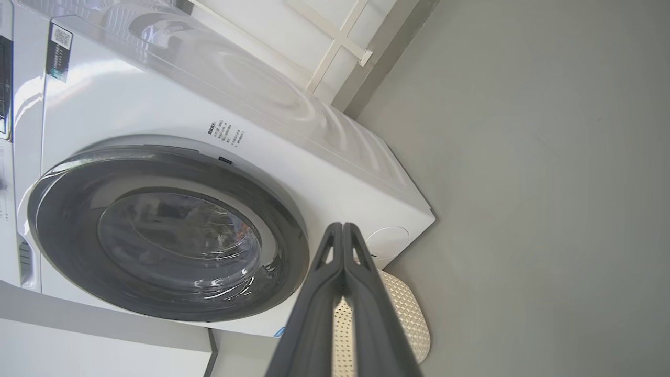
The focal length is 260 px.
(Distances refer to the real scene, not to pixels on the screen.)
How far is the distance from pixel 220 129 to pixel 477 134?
487 mm

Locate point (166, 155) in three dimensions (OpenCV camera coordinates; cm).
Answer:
(-21.7, -4.0, 32.3)

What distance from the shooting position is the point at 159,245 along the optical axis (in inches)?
19.24

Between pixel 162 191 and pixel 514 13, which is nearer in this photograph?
pixel 162 191

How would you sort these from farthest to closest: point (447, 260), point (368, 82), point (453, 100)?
point (368, 82) → point (453, 100) → point (447, 260)

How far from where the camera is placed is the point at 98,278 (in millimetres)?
447

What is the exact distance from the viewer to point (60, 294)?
46.5 cm

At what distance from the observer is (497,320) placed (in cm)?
37.6

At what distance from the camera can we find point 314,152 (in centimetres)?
40.0

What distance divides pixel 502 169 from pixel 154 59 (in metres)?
0.567

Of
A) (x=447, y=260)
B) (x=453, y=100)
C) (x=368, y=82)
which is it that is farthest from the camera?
(x=368, y=82)

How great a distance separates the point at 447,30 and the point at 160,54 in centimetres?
78.9

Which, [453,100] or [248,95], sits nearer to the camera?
[248,95]

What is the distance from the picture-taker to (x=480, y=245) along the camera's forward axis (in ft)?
1.446

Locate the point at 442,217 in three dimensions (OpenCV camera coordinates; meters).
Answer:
(0.220, 0.064, 0.527)

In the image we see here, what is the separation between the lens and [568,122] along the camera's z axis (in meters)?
0.386

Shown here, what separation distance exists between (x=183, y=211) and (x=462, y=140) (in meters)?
0.569

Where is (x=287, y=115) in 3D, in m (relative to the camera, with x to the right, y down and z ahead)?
(-0.082, -0.122, 0.442)

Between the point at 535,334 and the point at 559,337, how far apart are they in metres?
0.028

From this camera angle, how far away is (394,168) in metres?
0.579

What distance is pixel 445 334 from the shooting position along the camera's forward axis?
0.436 meters

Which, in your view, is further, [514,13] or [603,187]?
[514,13]

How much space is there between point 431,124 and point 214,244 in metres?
0.586
